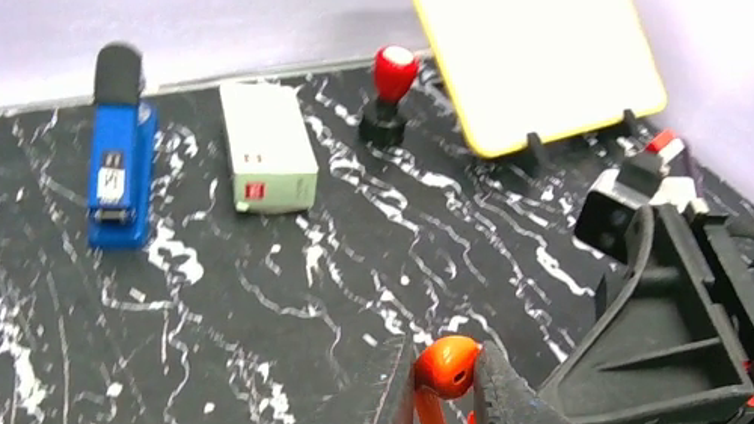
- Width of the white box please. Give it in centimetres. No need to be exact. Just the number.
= 6
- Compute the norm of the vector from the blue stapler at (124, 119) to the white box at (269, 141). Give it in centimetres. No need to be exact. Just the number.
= 9
